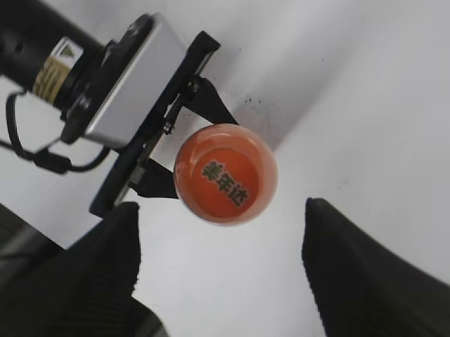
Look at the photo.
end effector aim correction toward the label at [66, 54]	4.0 inches left, 1.5 inches up.
